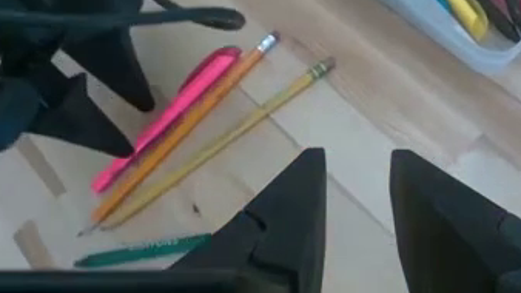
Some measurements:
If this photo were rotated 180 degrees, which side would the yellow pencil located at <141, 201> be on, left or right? right
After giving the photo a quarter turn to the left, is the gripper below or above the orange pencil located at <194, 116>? above
